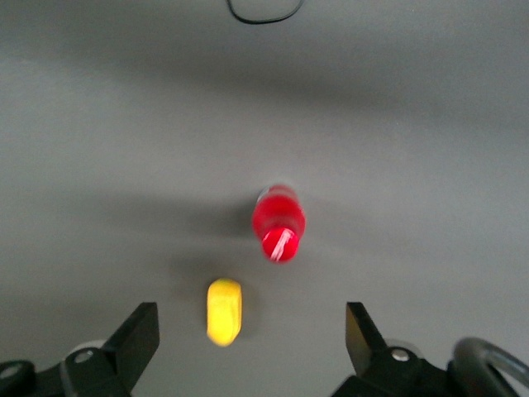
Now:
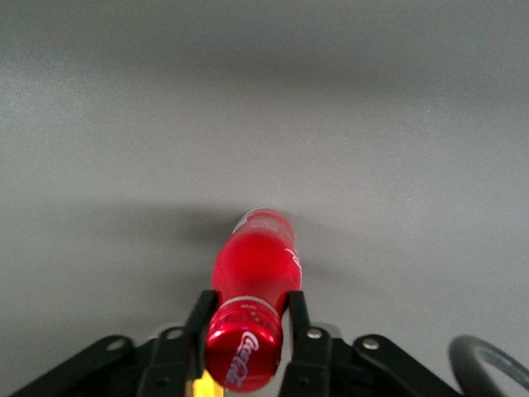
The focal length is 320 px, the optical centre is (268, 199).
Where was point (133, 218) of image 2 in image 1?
[185, 187]
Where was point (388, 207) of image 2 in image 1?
[365, 188]
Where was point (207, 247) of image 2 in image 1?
[237, 210]
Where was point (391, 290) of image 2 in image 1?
[364, 247]
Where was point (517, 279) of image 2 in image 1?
[451, 243]
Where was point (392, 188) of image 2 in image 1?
[369, 176]
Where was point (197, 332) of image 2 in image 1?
on the gripper
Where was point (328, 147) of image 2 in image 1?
[326, 144]
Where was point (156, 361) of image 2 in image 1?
on the gripper
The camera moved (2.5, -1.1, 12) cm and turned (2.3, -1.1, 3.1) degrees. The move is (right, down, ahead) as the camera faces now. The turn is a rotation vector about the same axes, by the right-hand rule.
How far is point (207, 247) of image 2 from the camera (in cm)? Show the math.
Same point in image 1: (237, 210)
Lens distortion: small
Without the rotation = (237, 210) rotated by (-2.3, 1.1, -3.1) degrees = (244, 224)
Parallax in x = 244 - 207 = 37 px
Pixels from centre = 244 - 268 = -24 px
Depth = (focal length * move right - pixels from centre * move ahead) / parallax = (320 * 2.5 - (-24) * 12) / 37 = (800 - (-288)) / 37 = 1088 / 37 = 29.4 cm
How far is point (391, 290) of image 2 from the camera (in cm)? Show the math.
Same point in image 1: (364, 247)
Lens distortion: small
Without the rotation = (364, 247) rotated by (-2.3, 1.1, -3.1) degrees = (374, 255)
Parallax in y = 255 - 290 = -35 px
Pixels from centre = 255 - 199 = 56 px
Depth = (focal length * move down - pixels from centre * move ahead) / parallax = (320 * (-1.1) - 56 * 12) / (-35) = (-352 - 672) / (-35) = -1024 / (-35) = 29.3 cm
